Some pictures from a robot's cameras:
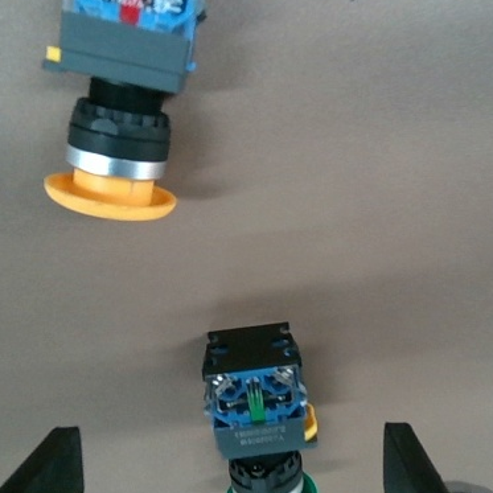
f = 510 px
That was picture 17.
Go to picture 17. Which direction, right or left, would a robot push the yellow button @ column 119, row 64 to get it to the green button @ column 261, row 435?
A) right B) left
A

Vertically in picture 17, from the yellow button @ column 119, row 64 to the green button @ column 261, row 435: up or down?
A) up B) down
B

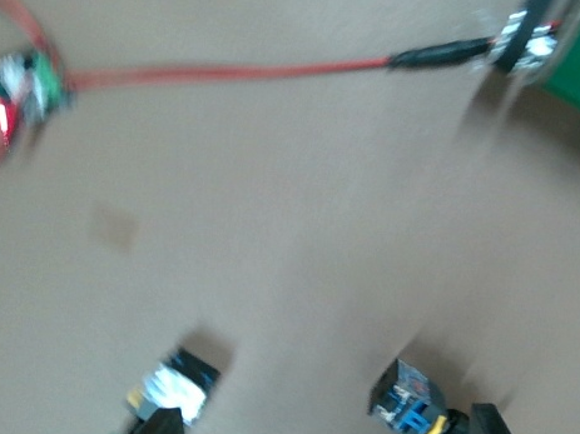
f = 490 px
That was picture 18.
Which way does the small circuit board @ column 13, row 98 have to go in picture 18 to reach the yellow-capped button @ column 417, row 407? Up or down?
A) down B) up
A

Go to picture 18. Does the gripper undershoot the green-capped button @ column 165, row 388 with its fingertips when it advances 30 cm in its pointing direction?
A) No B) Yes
A

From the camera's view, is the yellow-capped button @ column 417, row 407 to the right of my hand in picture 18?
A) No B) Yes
B

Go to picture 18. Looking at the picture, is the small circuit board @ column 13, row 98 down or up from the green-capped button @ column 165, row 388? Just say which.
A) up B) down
A

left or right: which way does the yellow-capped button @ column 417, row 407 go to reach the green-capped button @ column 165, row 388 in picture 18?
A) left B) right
A

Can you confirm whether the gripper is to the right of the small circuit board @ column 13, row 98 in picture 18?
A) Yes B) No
A

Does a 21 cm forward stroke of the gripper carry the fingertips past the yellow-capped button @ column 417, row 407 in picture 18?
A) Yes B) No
A

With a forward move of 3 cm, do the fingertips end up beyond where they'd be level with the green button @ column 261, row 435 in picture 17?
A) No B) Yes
B

